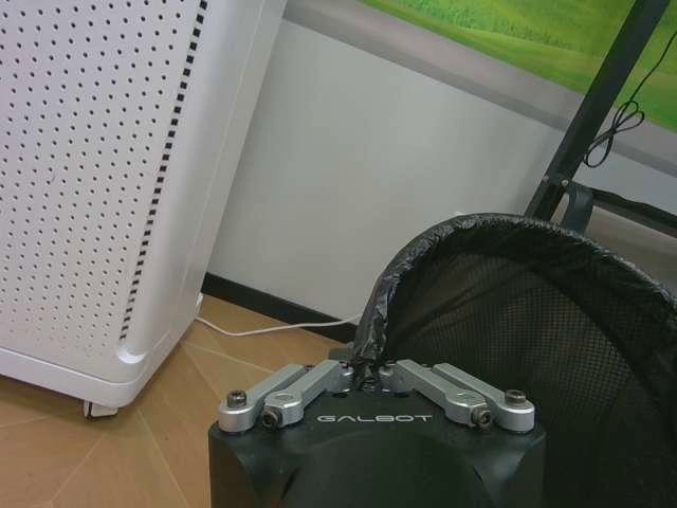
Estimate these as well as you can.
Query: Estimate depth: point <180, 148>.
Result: Looks like 488 mm.
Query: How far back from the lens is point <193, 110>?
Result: It's 475 mm away.
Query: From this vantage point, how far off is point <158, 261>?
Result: I'd say 537 mm.
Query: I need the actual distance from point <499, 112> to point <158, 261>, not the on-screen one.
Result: Best guess: 801 mm.
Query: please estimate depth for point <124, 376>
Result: It's roughly 579 mm from the lens.
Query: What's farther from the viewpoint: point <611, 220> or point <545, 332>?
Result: Point <611, 220> is the farther one.
